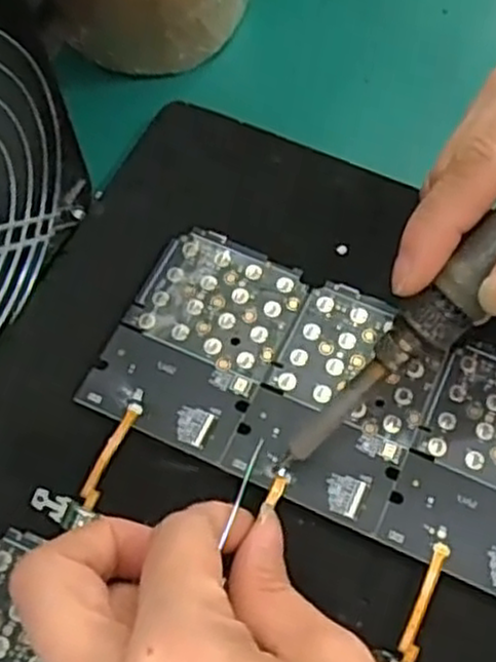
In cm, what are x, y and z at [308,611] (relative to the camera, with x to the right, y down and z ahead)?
(1.7, 7.6, 20.9)

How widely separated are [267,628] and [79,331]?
0.129 meters

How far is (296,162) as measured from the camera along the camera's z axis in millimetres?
316

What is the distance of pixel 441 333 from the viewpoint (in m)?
0.219

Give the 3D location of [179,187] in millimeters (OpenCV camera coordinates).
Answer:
(-27, -57, 307)

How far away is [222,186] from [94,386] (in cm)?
9.4

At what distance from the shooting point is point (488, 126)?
21.2 centimetres

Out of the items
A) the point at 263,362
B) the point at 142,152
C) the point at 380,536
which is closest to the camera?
the point at 380,536

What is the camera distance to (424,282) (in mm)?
217

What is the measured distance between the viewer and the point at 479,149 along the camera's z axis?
0.206 metres

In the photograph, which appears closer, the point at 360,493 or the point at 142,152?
the point at 360,493

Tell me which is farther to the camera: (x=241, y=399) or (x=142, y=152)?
(x=142, y=152)

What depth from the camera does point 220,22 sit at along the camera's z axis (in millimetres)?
339

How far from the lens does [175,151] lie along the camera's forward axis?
31.8 cm

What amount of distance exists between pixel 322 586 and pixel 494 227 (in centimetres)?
12.5

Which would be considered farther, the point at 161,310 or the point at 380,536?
the point at 161,310

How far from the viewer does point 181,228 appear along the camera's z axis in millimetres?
299

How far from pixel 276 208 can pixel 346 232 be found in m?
0.029

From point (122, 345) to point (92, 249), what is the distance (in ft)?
0.146

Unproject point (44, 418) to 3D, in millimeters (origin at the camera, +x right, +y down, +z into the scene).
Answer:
(-69, 30, 270)

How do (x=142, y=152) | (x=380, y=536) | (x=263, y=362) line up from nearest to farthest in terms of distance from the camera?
(x=380, y=536), (x=263, y=362), (x=142, y=152)

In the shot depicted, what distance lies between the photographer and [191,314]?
282mm

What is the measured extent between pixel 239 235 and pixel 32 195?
3.03 inches
